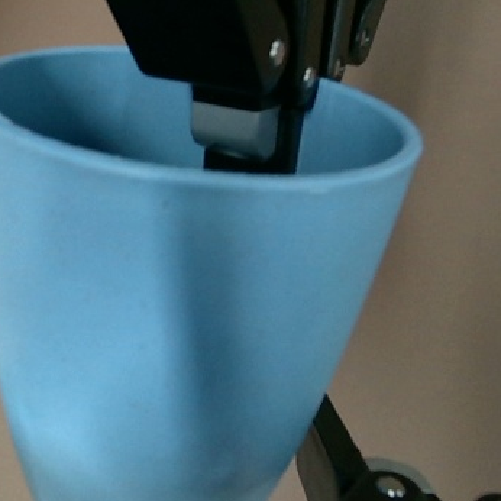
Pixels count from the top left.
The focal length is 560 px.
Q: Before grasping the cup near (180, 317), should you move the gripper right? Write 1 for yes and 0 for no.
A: 1
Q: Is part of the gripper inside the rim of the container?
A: Yes, it is.
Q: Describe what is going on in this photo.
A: A blue cup with a wide, open top fills much of the view, in front of a plain brownish background. Black gripper parts reach in from the top, with one going down inside the rim. Another dark piece with a screw shows near the bottom right.
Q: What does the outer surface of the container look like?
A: It looks smooth and matte, with no clear printed pattern on the side in view.
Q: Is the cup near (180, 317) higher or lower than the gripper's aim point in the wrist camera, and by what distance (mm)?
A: 45 millimetres up
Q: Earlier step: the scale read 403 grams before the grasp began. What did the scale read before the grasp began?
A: 403 grams
